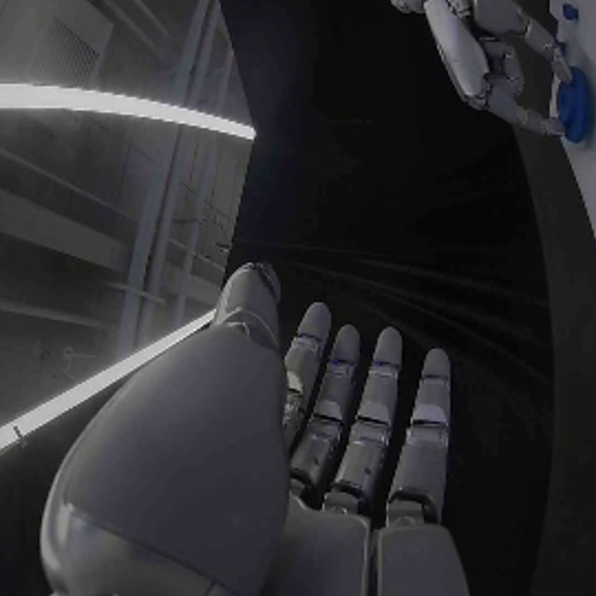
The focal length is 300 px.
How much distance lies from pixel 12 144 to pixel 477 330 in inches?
102.67

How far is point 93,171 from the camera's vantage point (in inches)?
74.37

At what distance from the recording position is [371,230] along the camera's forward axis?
131.8 cm

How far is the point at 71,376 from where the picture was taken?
189.1 cm

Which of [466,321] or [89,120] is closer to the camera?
[466,321]

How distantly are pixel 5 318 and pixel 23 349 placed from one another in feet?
0.836

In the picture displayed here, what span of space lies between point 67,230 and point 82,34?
50.27 inches

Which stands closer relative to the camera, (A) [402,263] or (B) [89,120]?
(A) [402,263]

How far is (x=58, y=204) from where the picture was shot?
1.669 meters

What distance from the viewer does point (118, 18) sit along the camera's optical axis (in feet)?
5.729

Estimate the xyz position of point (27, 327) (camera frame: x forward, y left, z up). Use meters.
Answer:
(1.621, 2.004, -0.174)

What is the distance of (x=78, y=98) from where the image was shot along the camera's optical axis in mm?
1125

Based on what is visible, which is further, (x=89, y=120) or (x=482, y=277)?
(x=89, y=120)

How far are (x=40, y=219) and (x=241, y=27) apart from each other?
170.0 cm

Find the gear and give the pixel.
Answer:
[577, 109]

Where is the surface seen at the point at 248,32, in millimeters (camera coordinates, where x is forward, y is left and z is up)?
(1464, 208, 1222)

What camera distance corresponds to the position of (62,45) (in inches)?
55.48

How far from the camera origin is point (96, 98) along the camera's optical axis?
1.208 meters
